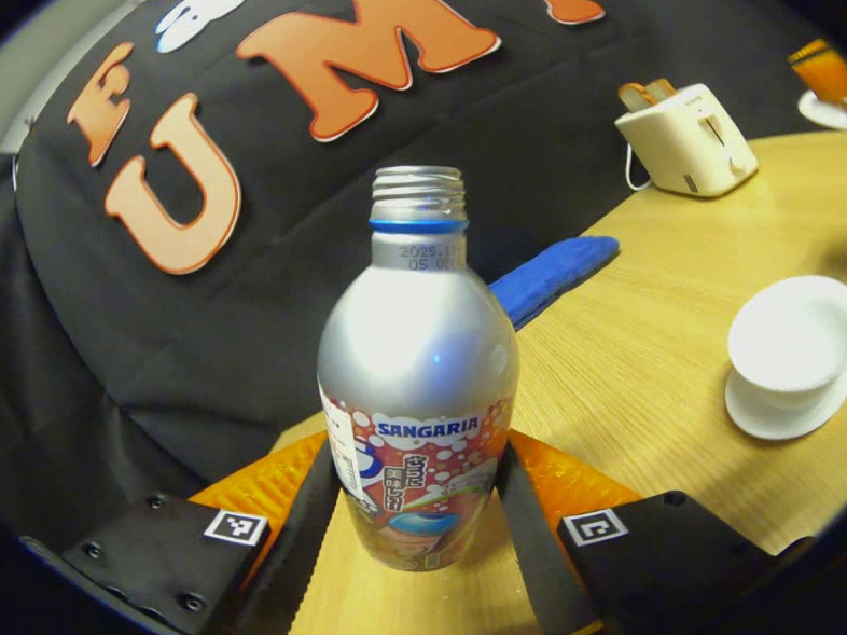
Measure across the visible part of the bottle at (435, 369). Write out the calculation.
Real span ≈ 5.9 cm
Edges: (319, 349), (515, 384)
Span in the image = √((515 − 319)² + (384 − 349)²) = 199 px
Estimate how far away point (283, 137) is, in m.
0.433
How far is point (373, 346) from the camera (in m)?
0.089
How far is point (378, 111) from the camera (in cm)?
42.7
